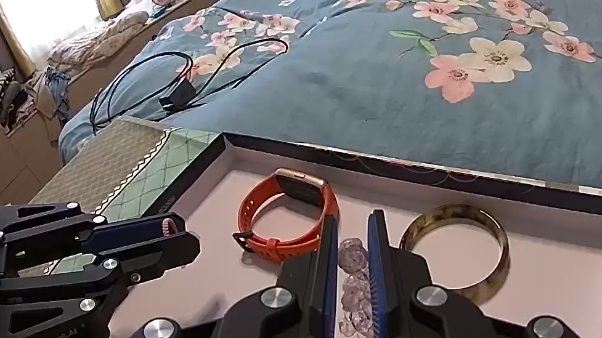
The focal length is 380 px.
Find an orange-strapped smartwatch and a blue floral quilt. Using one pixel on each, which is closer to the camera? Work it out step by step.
Orange-strapped smartwatch: pixel (308, 188), depth ≈ 24.4 cm
Blue floral quilt: pixel (544, 29), depth ≈ 51.8 cm
Depths: 24.4 < 51.8
Closer: orange-strapped smartwatch
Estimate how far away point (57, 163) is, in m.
1.626
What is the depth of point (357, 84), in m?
0.480
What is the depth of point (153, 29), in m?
2.074
